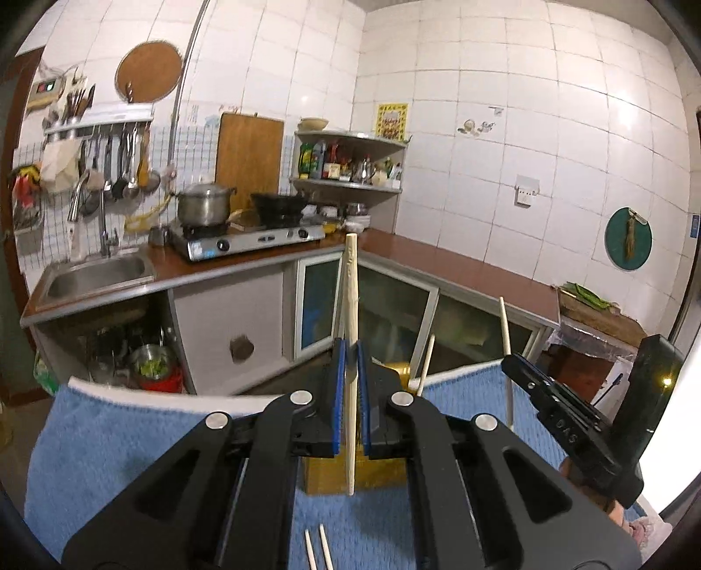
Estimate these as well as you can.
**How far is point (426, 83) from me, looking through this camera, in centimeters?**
Around 143.4 cm.

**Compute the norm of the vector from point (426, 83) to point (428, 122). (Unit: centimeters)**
Around 30.5 cm.

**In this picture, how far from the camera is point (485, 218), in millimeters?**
Around 1444 mm.

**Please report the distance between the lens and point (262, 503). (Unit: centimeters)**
Around 3.9 cm.

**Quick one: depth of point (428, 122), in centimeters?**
Around 152.0 cm.

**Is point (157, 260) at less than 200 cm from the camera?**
Yes.

